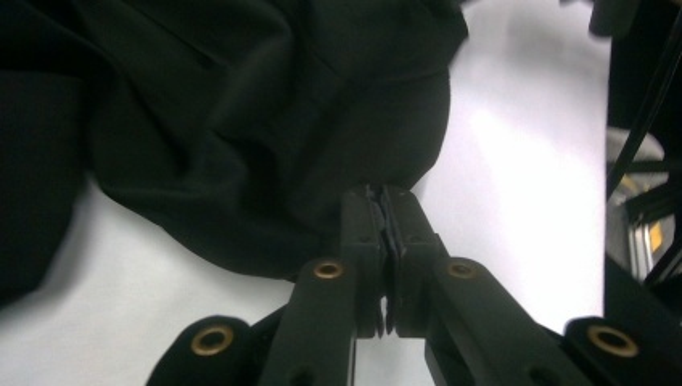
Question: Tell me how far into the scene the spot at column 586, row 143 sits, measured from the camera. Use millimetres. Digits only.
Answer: 224

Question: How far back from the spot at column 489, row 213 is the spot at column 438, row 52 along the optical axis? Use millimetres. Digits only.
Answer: 30

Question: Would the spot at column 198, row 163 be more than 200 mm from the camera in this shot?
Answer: No

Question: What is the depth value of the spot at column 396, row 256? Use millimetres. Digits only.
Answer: 75

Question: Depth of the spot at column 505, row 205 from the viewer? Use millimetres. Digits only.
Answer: 178

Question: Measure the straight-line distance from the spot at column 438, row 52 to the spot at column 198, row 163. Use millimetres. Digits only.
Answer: 155

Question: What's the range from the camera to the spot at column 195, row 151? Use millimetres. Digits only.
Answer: 114

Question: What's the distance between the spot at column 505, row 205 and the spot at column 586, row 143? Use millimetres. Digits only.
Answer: 95

